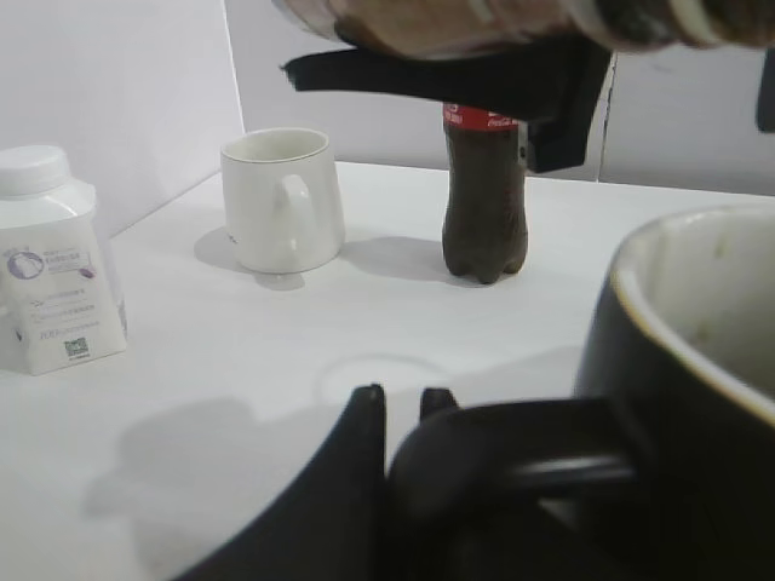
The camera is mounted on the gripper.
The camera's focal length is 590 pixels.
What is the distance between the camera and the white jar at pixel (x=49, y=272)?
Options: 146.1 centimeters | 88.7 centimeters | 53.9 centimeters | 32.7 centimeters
32.7 centimeters
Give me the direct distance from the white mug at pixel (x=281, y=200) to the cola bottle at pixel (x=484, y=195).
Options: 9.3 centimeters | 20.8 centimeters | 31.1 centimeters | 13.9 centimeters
13.9 centimeters
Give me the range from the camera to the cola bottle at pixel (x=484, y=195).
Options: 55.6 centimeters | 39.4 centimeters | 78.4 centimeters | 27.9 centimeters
39.4 centimeters
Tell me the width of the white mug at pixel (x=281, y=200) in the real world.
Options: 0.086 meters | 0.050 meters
0.086 meters
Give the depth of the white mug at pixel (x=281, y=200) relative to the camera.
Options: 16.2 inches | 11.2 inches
16.2 inches
